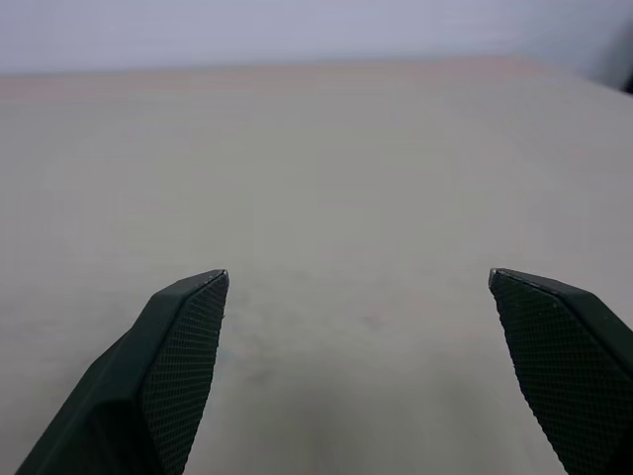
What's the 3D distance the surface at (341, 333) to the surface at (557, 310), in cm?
9.7cm.
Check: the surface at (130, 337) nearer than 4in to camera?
Yes.
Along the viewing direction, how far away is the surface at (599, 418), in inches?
2.5in.
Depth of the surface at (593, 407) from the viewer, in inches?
2.6in.
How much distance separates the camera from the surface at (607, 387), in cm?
6.3cm.
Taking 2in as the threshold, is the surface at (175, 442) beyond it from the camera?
Yes.
